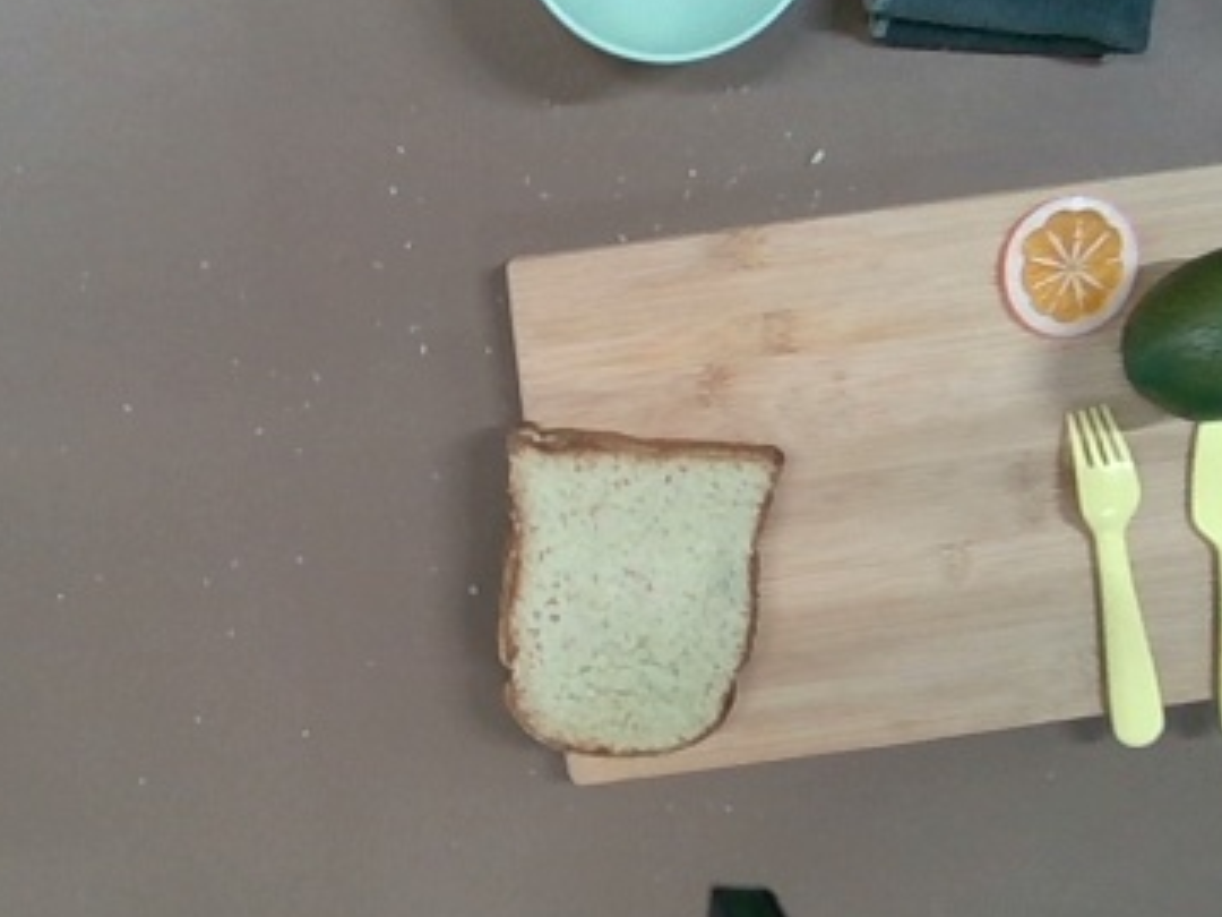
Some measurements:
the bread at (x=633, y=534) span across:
10.8 centimeters
